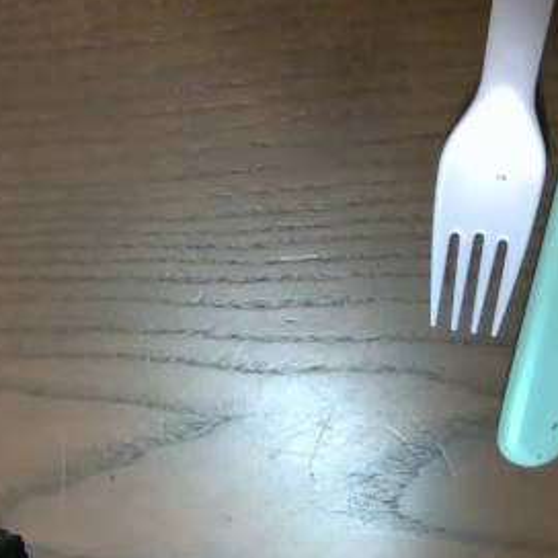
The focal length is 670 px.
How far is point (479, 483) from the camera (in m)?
0.200
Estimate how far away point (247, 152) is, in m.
0.169
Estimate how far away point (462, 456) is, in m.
0.197
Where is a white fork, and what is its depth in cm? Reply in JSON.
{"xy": [495, 150], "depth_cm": 15.7}
